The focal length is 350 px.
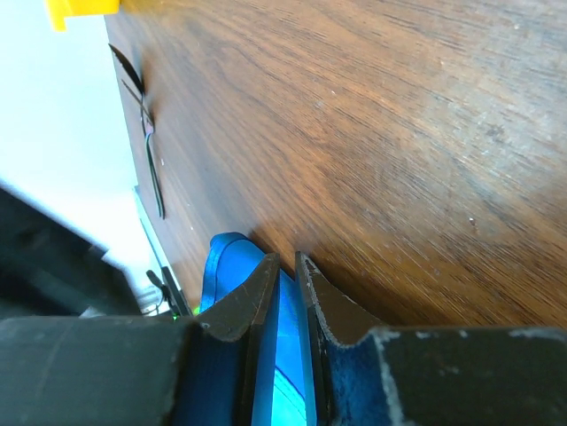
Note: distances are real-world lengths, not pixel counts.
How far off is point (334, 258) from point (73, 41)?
525mm

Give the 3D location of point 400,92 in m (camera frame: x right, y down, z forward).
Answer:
(0.027, -0.031, 0.085)

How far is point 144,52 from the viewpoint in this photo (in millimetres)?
303

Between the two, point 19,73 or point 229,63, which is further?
point 19,73

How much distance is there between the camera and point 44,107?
50.1 cm

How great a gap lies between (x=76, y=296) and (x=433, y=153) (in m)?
0.166

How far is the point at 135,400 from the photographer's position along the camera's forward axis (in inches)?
1.32

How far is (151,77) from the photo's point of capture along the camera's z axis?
0.305 meters

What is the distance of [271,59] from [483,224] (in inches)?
3.76

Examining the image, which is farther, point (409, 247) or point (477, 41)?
point (409, 247)

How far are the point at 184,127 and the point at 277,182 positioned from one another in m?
0.138

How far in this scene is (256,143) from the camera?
0.527 ft

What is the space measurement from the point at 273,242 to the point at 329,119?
0.263 feet

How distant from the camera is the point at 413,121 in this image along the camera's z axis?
84 millimetres

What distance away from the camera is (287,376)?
0.174 metres

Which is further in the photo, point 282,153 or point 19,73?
point 19,73

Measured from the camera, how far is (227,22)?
153mm

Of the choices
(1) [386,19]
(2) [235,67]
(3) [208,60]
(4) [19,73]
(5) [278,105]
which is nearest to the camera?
(1) [386,19]

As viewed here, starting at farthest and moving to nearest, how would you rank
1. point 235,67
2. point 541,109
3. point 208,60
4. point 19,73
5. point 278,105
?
1. point 19,73
2. point 208,60
3. point 235,67
4. point 278,105
5. point 541,109

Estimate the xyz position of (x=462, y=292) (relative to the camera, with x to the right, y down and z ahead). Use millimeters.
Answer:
(42, 18, 85)

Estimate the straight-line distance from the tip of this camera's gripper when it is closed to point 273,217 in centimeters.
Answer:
2.6

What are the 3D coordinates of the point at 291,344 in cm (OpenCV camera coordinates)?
(0.1, 6.1, 16.8)

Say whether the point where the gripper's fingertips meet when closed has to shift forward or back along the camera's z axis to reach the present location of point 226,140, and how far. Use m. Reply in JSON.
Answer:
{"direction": "forward", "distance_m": 0.043}

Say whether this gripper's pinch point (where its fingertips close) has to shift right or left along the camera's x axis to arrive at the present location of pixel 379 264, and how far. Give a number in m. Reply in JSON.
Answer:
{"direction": "right", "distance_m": 0.029}

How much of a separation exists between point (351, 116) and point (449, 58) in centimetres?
3.4

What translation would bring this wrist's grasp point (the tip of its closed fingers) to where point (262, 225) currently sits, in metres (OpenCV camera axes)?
(-0.013, -0.014, 0.031)

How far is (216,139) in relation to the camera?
0.205 metres
